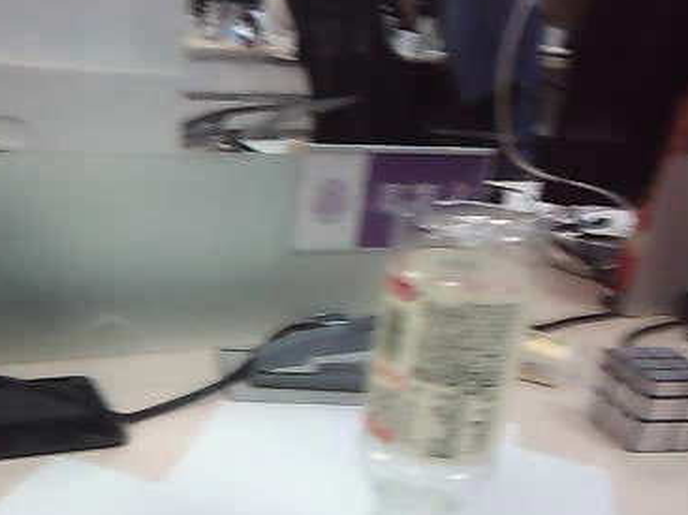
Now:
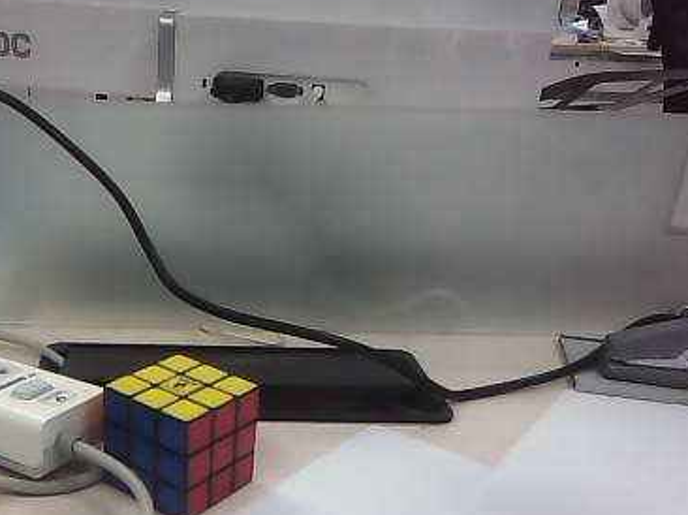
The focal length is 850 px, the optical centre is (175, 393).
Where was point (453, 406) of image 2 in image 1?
[126, 429]
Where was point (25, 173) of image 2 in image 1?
out of view
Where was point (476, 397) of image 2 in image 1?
[147, 416]
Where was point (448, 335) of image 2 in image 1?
[124, 356]
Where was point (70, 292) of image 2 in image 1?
out of view
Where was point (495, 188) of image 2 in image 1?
[147, 222]
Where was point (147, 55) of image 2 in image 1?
out of view
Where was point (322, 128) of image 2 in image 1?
out of view
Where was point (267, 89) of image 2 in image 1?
out of view
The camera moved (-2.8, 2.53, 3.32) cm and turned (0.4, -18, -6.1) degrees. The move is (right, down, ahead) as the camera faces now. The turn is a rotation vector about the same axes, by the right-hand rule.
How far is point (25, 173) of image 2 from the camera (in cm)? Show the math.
Same point in image 1: out of view, so can't triangulate
Depth by eye ≈ 60.1 cm
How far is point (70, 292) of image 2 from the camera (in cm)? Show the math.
Same point in image 1: out of view, so can't triangulate
Depth by eye ≈ 64.2 cm
